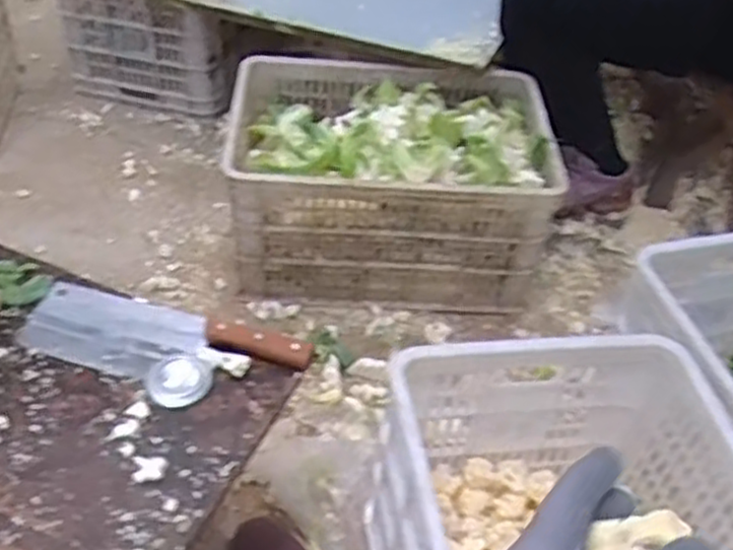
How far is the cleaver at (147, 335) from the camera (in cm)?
83.6
